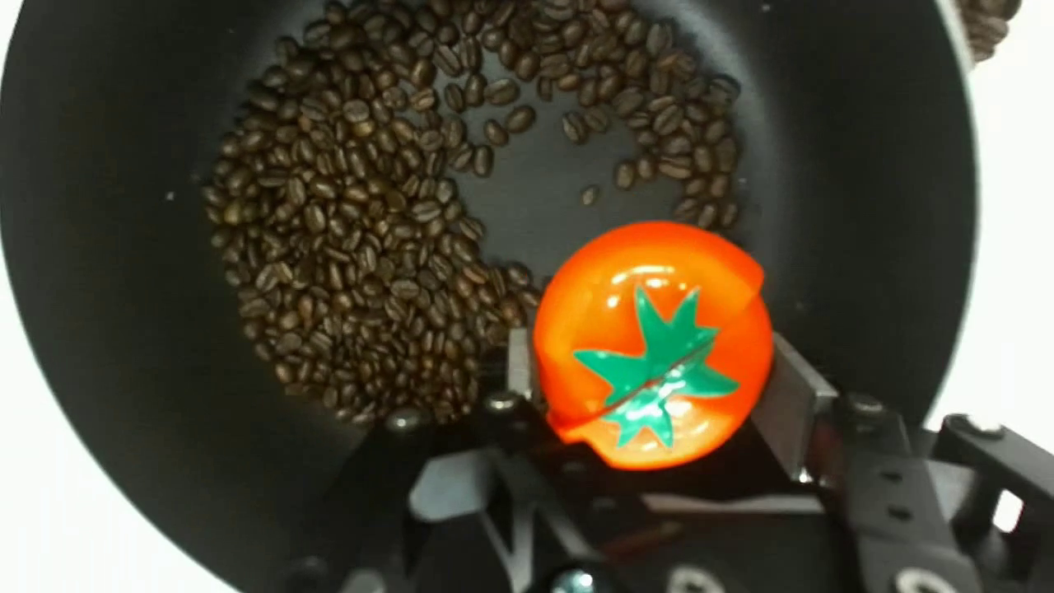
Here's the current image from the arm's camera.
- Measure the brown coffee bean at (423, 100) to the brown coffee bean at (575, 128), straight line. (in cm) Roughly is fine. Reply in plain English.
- The distance separating the brown coffee bean at (423, 100) and the brown coffee bean at (575, 128) is roughly 6 centimetres.
